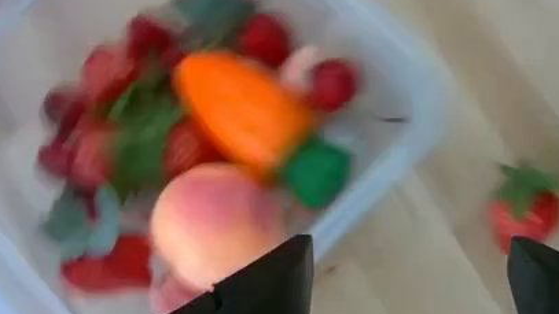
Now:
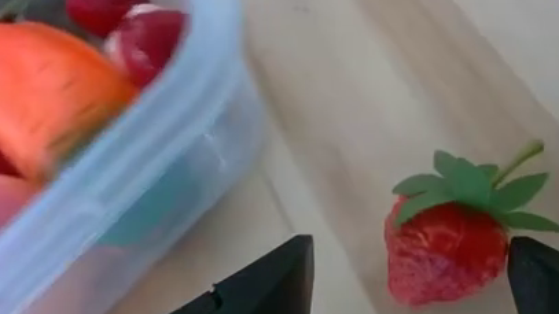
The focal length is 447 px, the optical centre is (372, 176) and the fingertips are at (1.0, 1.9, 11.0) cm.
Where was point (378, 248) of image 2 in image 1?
[471, 224]
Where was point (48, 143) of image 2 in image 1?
[272, 147]
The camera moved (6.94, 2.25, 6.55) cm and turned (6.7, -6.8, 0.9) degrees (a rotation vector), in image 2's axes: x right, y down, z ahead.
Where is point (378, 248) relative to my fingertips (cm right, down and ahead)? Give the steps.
In image 1: (471, 224)
Lens distortion: small
Without the rotation = (471, 224) rotated by (-6.7, 6.8, -0.9) degrees = (532, 278)
Parallax in x = 532 − 378 = 154 px
Pixels from centre = 532 − 372 = 160 px
Depth = (focal length × move right − pixels from centre × move ahead) / parallax = (447 × 6.94 − 160 × 6.55) / 154 = (3102.18 − 1048) / 154 = 2054.18 / 154 = 13.3 cm
Right of the camera = (x − centre x) × depth / focal length = (378 − 372) × 13.3 / 447 = 0.2 cm
Down from the camera = (y − centre y) × depth / focal length = (248 − 176) × 13.3 / 447 = 2.1 cm
Offset = (right, down, depth) − fingertips = (0.2, 2.1, 13.3) − (1.0, 1.9, 11.0) = (-0.8, 0.2, 2.3) cm
Between the fingers? no
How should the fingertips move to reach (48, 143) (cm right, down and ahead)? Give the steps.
In image 1: (272, 147)
Lens distortion: small
Without the rotation = (272, 147) rotated by (-6.7, 6.8, -0.9) degrees = (327, 201)
Parallax in x = 327 − 48 = 279 px
Pixels from centre = 327 − 372 = -45 px
Depth = (focal length × move right − pixels from centre × move ahead) / parallax = (447 × 6.94 − (-45) × 6.55) / 279 = (3102.18 − (-294.75)) / 279 = 3396.93 / 279 = 12.2 cm
Right of the camera ≈ -9.0 cm
Down from the camera ≈ -0.9 cm
Offset = (right, down, depth) − fingertips = (-9.0, -0.9, 12.2) − (1.0, 1.9, 11.0) = (-10.0, -2.8, 1.2) cm
Between the fingers? no
